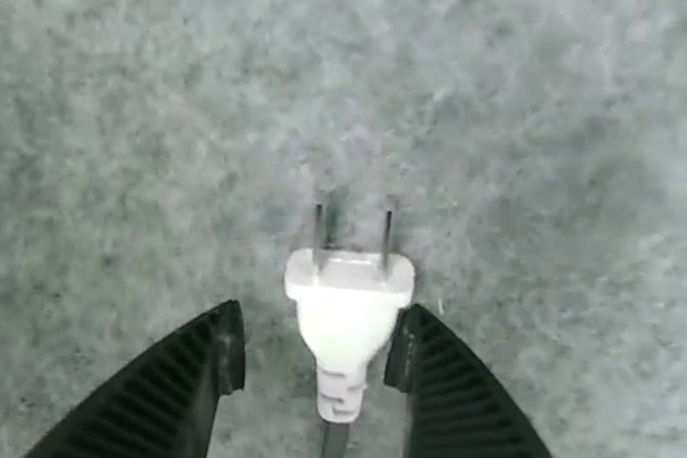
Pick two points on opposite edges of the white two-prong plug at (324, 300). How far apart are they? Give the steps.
Physical size ≈ 2.3 cm
Endpoints: (286, 282), (391, 332)
Size in the image = √((391 − 286)² + (332 − 282)²) = 116 px
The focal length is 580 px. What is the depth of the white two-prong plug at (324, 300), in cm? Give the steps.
Distance = focal length × physical size / size in the image = 580 × 2.3 / 116 = 11.5 cm
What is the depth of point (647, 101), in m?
0.102
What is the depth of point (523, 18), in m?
0.097
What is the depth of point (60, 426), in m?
0.088
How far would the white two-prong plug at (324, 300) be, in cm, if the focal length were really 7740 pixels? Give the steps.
Distance = focal length × physical size / size in the image = 7740 × 2.3 / 116 = 153.5 cm
